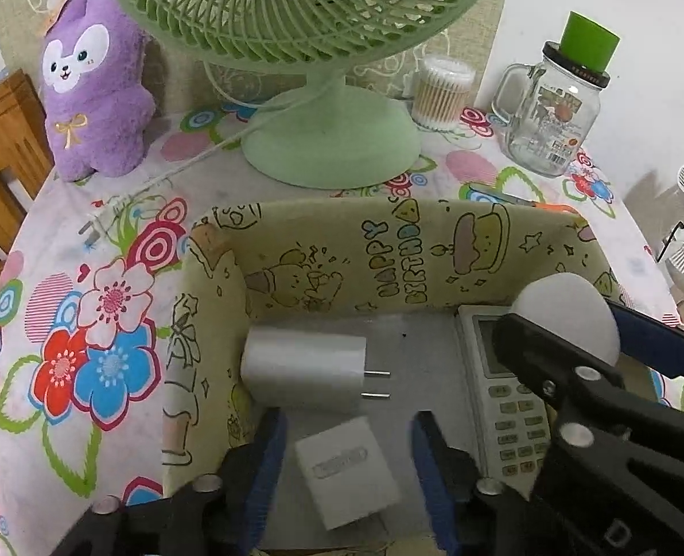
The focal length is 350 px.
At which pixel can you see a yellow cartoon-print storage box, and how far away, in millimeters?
(387, 247), 162 millimeters

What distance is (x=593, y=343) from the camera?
108 mm

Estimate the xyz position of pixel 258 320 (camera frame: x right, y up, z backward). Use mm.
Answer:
(-49, -24, -201)

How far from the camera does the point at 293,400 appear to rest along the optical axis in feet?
0.54

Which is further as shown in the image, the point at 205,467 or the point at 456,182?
the point at 456,182

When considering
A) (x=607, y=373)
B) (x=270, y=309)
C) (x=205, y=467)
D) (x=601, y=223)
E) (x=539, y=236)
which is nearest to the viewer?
(x=607, y=373)

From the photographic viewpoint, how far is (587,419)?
0.06 meters

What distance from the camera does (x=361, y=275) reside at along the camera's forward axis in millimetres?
176

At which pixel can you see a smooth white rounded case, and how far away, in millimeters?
(571, 310), 114 millimeters

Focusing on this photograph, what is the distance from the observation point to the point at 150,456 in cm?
16.7

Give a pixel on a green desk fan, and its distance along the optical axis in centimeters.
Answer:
[318, 28], 15.4 centimeters

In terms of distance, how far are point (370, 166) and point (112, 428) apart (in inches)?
11.24

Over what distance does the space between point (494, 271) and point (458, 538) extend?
0.15 m

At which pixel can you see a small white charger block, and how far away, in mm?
(347, 473), 143 mm

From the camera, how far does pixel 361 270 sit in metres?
0.17

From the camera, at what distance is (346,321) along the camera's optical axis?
0.689ft

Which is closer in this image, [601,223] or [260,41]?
[260,41]

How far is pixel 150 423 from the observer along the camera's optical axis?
17.9 centimetres

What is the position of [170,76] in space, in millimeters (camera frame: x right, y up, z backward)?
(-199, 245, -331)

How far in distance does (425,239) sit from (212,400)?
11.7cm

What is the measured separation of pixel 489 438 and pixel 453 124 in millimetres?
329

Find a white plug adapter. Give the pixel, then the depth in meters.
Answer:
(304, 367), 0.152 meters

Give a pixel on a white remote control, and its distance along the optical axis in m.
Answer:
(505, 401), 0.169 m
